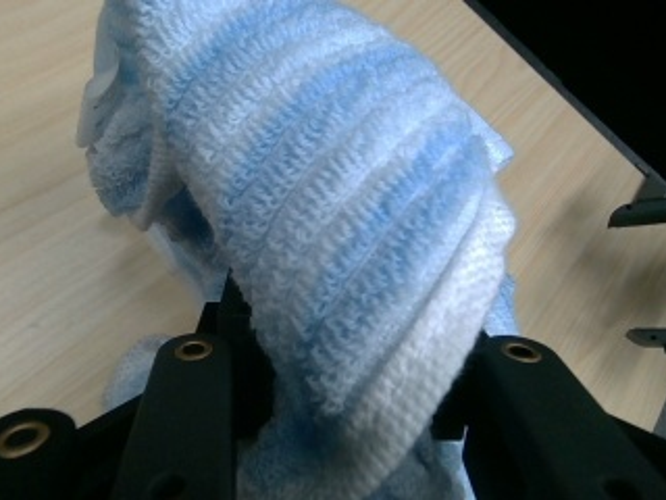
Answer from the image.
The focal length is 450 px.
(1) Depth estimate for point (371,467), please. Measure in centimeters. Tell me briefly.
Solution: 6.7 centimetres from the camera.
(2) From the viewpoint of this shot, is point (350,413) under 4.2 centimetres away? (yes/no)
Solution: no
(3) does point (182,109) sit further than 10 centimetres away from the lens
(yes/no)
Solution: no
(4) which is deeper point (538,46) or point (398,217)
Tell me briefly.
Solution: That would be point (538,46).
(5) Not the pixel distance, the real one: how far is point (548,244) from point (369,326)? Measure in centimeters. Tell me briefly.
Solution: They're about 32.6 centimetres apart.
(6) Work out which of point (369,326) and point (548,244) is closer to the camera. Tell me briefly.
Solution: Should be point (369,326).
(7) How far is it from point (538,46) over to point (371,467)? Measure in centimeters. Tell me briefly.
Solution: I'd say 57.1 centimetres.
